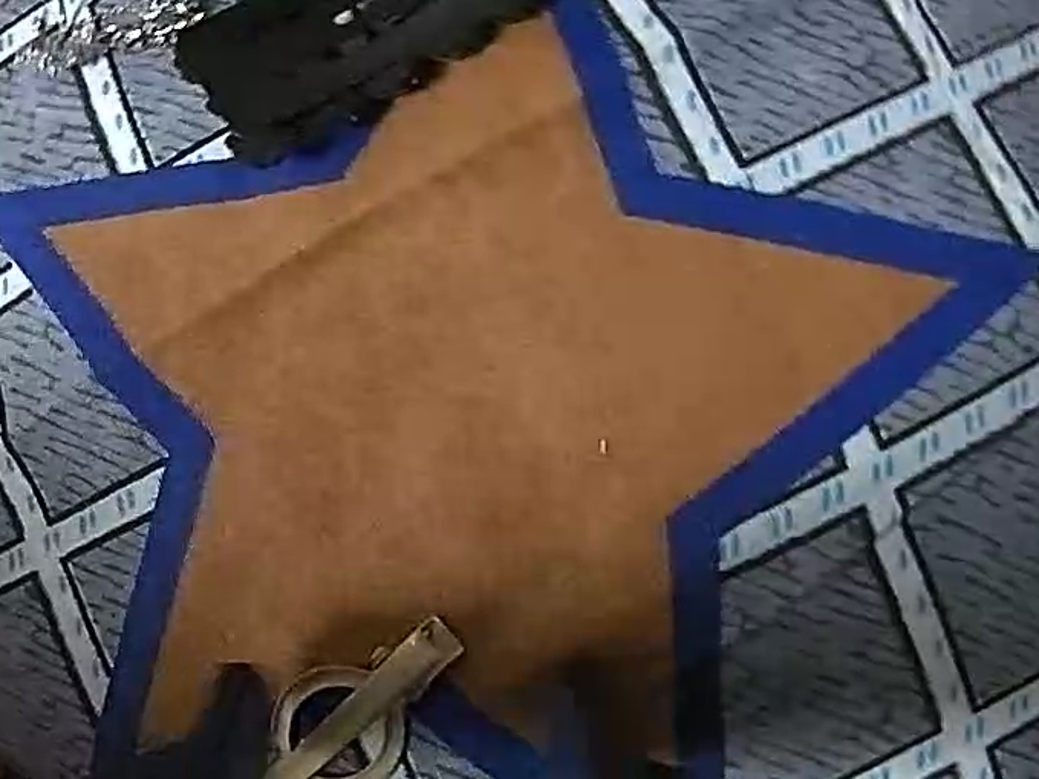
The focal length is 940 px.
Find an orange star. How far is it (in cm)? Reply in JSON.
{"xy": [482, 368], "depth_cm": 12.9}
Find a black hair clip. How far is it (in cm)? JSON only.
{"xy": [320, 49], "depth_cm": 12.8}
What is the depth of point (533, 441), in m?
0.13
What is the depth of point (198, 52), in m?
0.13
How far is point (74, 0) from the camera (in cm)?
14.4
